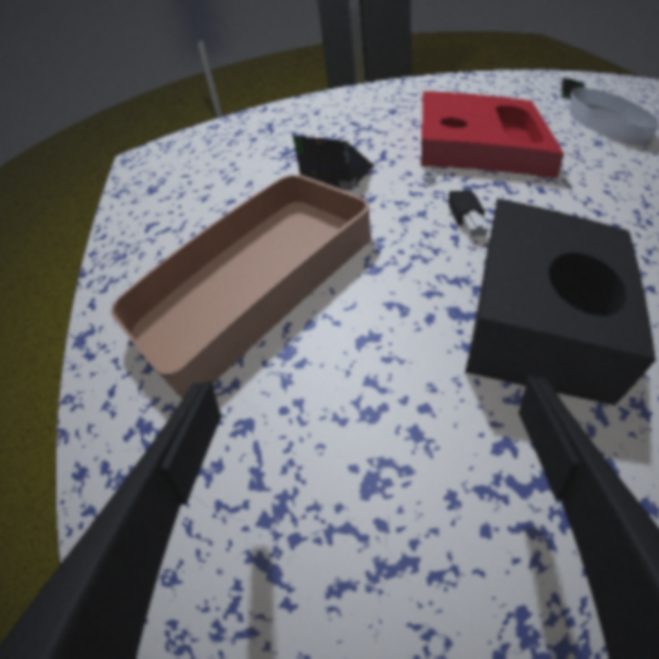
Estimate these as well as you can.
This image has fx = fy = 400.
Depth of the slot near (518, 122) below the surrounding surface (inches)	0.8
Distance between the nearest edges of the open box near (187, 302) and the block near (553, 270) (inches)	2.8
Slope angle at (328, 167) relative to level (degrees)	90
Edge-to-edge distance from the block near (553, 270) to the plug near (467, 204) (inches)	0.5
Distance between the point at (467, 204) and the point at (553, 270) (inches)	3.5
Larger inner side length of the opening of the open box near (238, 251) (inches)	5.9
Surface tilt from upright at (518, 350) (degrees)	0
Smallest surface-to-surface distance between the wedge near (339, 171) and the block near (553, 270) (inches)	4.4
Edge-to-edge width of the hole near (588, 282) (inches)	1.6
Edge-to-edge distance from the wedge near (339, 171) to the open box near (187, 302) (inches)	1.0
